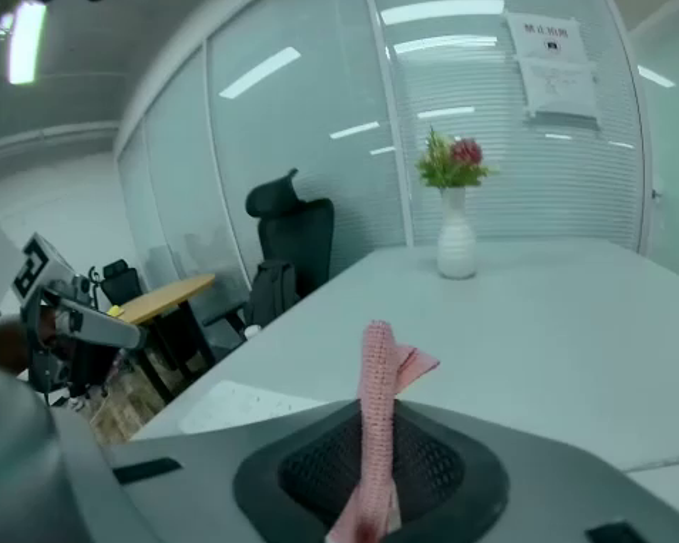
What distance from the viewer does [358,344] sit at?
0.310 metres

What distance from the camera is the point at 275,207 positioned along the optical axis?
3.297 feet

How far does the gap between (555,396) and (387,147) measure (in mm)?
994

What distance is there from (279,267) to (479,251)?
817mm

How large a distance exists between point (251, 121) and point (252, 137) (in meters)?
0.096

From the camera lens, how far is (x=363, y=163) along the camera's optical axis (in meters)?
0.931

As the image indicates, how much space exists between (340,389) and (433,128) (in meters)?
0.968

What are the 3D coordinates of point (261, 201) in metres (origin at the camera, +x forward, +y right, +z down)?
(1.038, -0.386, -0.341)

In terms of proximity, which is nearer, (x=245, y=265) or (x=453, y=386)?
(x=453, y=386)

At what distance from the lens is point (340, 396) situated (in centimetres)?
21.6

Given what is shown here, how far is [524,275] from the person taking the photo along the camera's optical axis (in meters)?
0.379

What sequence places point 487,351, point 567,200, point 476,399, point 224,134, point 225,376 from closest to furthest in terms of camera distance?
1. point 476,399
2. point 487,351
3. point 225,376
4. point 567,200
5. point 224,134

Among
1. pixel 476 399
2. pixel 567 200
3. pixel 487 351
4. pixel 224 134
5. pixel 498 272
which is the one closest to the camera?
pixel 476 399

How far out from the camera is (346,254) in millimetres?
1109

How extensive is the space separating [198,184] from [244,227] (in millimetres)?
571

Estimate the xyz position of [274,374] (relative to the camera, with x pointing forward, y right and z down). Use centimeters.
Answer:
(28.6, -9.8, 14.3)

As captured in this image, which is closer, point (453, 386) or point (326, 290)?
point (453, 386)

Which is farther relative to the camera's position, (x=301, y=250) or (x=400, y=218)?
(x=301, y=250)

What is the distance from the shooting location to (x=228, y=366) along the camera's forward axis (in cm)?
32.8

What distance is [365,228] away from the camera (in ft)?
3.358

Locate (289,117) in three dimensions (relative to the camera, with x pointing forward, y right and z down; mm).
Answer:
(1013, -280, -792)

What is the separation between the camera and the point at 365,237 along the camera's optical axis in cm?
103.6

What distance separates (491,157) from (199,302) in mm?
2470
